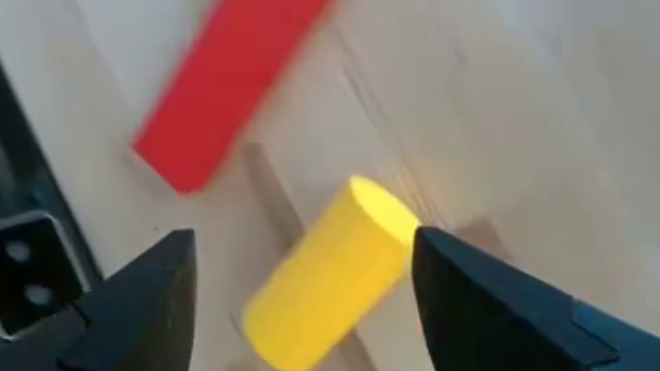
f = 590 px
the spot at pixel (225, 248) depth from viewpoint: 0.22 m
the spot at pixel (225, 299) distance from lens: 0.22 m
the spot at pixel (282, 140)-the spot at pixel (653, 71) closer to camera: the spot at pixel (653, 71)
the spot at pixel (319, 95) z-depth: 0.20 m
